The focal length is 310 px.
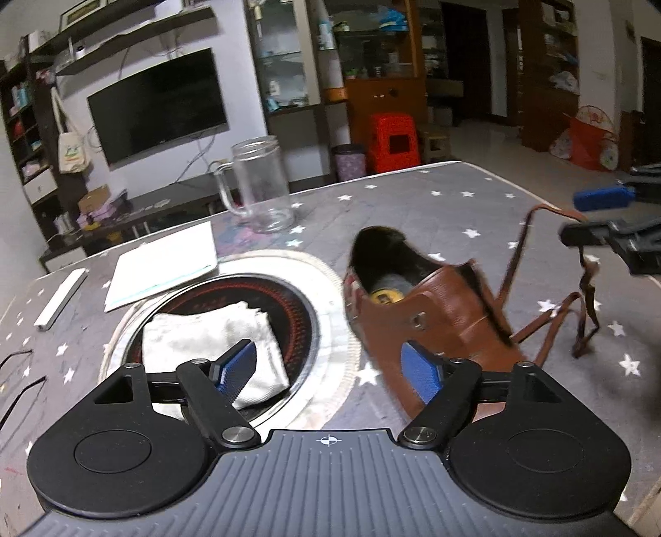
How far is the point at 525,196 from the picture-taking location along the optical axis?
0.471 m

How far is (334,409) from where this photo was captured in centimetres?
22.1

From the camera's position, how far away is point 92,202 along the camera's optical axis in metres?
1.763

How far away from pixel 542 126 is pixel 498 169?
4.221 ft

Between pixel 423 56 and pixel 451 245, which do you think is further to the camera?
pixel 423 56

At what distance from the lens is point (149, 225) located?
179.7 cm

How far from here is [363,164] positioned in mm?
2057

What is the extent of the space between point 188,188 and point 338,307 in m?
2.012

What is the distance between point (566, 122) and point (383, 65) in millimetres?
2315

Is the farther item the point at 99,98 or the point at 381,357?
the point at 99,98

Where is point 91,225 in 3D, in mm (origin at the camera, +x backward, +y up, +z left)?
(-1689, 318, 1680)

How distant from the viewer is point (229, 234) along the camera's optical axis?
0.483 meters

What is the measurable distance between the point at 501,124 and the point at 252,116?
12.387 ft

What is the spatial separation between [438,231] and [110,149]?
7.936ft

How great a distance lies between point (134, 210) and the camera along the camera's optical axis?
1815mm

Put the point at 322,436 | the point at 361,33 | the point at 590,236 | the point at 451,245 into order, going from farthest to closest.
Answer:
the point at 361,33
the point at 451,245
the point at 590,236
the point at 322,436

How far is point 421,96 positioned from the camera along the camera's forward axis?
218.6 cm

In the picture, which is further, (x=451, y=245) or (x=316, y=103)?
(x=316, y=103)

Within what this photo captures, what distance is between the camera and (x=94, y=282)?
1.397 ft

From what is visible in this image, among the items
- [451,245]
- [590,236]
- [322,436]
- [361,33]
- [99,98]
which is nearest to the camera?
[322,436]

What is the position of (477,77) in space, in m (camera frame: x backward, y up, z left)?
(-3.448, 2.806, -2.157)

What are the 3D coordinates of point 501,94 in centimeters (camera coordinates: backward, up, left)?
(-344.9, 258.1, -252.6)
